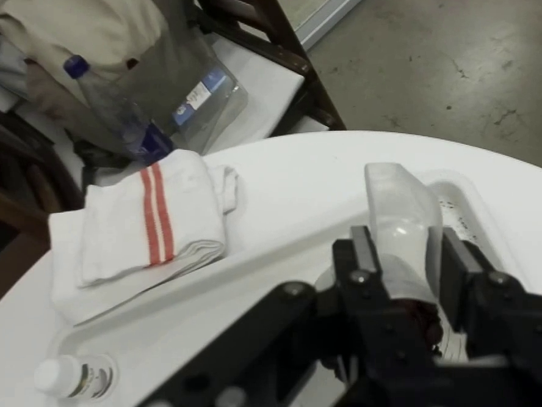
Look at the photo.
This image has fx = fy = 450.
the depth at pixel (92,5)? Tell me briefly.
Relative to the camera, pixel (92,5) sits at a depth of 83.0 centimetres.

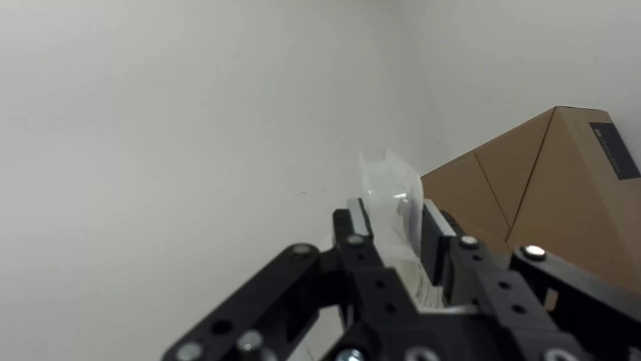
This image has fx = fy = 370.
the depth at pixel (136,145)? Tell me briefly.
Relative to the camera, pixel (136,145) sits at a depth of 71.9 centimetres.

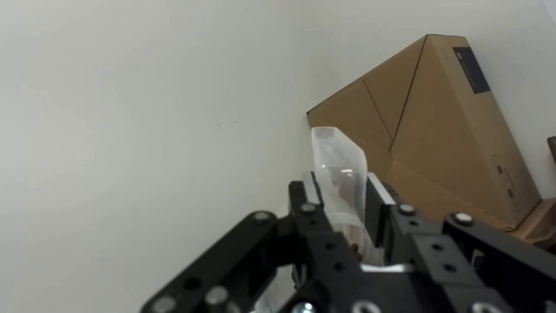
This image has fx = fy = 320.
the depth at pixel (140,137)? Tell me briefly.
Relative to the camera, pixel (140,137) sits at a depth of 74.0 centimetres.

